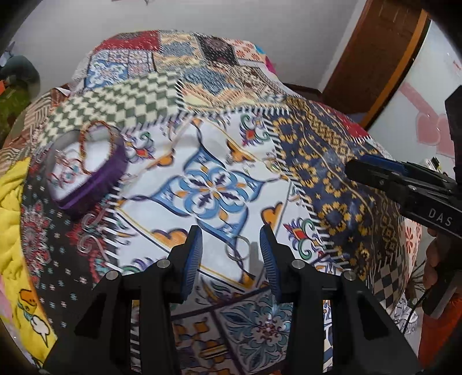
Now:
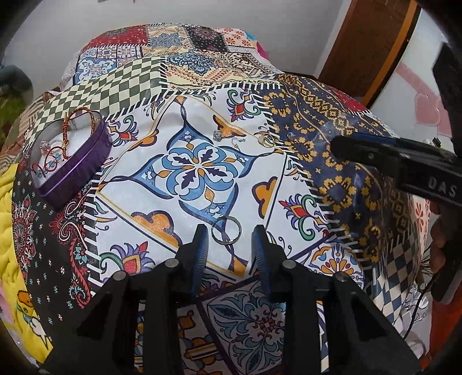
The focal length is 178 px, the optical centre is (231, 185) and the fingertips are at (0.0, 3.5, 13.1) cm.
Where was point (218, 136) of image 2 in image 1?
[230, 160]
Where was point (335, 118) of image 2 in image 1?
[338, 146]
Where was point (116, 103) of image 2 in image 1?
[133, 118]
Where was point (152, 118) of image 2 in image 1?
[170, 139]
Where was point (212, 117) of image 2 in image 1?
[225, 141]
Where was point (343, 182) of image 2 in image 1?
[339, 208]
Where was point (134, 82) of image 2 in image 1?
[151, 98]
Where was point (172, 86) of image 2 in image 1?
[188, 106]
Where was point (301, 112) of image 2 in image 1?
[306, 138]
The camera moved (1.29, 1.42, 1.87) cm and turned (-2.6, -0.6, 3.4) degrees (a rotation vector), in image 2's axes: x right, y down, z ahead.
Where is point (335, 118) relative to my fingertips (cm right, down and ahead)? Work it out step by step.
In image 1: (338, 146)
Lens distortion: too large to triangulate
Depth by eye ≈ 20.0 cm
Right of the camera ≈ 14.2 cm
Down from the camera ≈ -9.2 cm
From the fingertips = (right, down, depth) - fingertips = (14.2, -9.2, 20.0) - (0.0, 3.5, 13.1) = (14.2, -12.7, 6.9) cm
Between the fingers? no
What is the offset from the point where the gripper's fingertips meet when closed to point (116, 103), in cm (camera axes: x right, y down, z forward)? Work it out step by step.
In image 1: (133, 118)
Lens distortion: too large to triangulate
Depth by eye ≈ 17.0 cm
Right of the camera ≈ -14.4 cm
Down from the camera ≈ -10.3 cm
From the fingertips = (right, down, depth) - fingertips = (-14.4, -10.3, 17.0) - (0.0, 3.5, 13.1) = (-14.4, -13.8, 3.9) cm
Between the fingers? no
